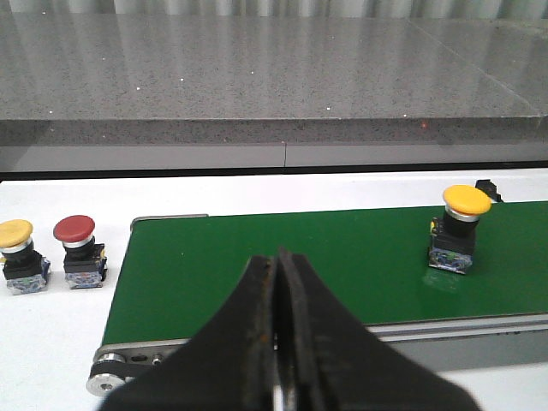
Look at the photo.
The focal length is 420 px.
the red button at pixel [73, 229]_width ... 3.6 cm
